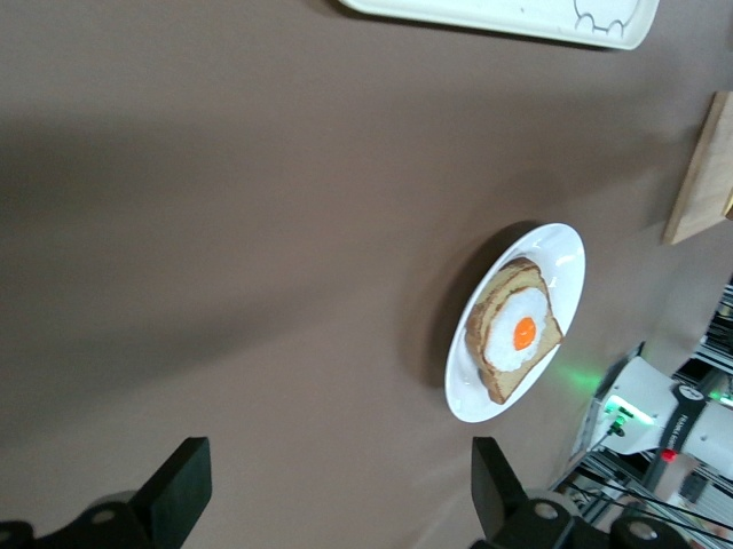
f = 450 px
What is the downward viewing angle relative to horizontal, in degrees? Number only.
44

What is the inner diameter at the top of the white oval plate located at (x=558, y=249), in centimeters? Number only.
21

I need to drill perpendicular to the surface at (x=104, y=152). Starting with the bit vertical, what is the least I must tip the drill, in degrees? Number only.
0

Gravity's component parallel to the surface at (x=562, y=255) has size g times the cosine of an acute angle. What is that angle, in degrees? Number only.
63

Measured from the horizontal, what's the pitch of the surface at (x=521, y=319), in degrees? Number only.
24

